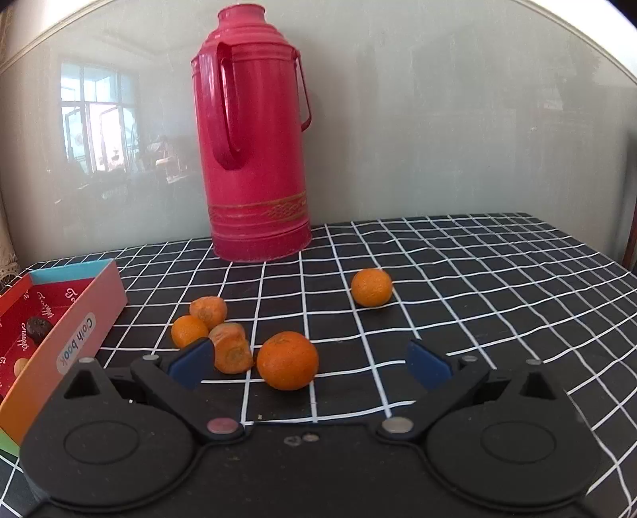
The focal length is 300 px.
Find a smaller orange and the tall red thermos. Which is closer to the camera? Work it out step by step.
Smaller orange: pixel (371, 287), depth ≈ 25.9 cm
Tall red thermos: pixel (256, 135), depth ≈ 31.4 cm
Depths: 25.9 < 31.4
Answer: smaller orange
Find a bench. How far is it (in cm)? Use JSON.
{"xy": [458, 254], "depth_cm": 35.9}
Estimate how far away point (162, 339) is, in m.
0.243
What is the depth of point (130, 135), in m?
0.416
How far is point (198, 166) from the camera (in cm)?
45.7
